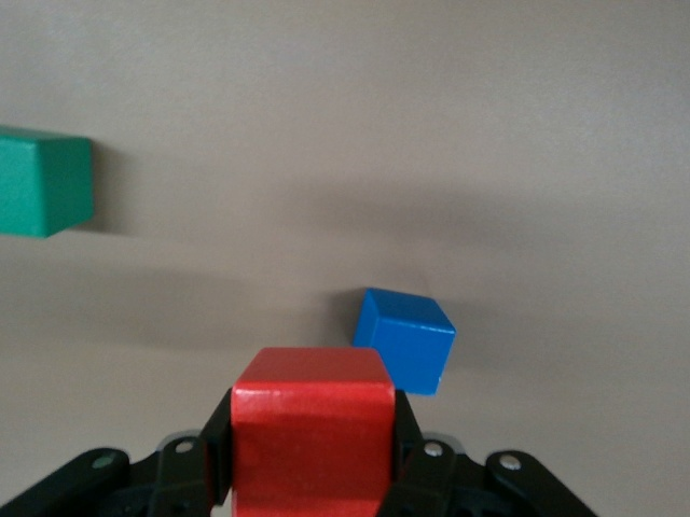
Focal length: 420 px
Question: Which sits closer to the camera, the point at 258,74 or the point at 528,378, in this frame?
Answer: the point at 258,74

Question: Camera-to-point at 564,64 range?
Answer: 0.256 meters

Question: Can you tell how far the point at 518,141 is from the camera?
Answer: 0.268 meters

Question: How far does the point at 516,119 lie from the point of view of this shot?
Answer: 0.264 meters

Question: Give the 3D distance separating the point at 320,343 and the point at 518,141.
Answer: 0.190 meters

